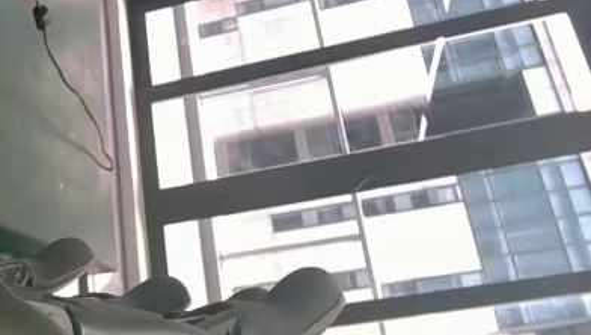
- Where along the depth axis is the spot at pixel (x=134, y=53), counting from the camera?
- 362 cm.
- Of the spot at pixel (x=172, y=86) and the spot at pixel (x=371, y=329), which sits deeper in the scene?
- The spot at pixel (x=172, y=86).
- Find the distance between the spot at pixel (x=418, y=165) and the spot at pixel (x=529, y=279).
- 67 cm.
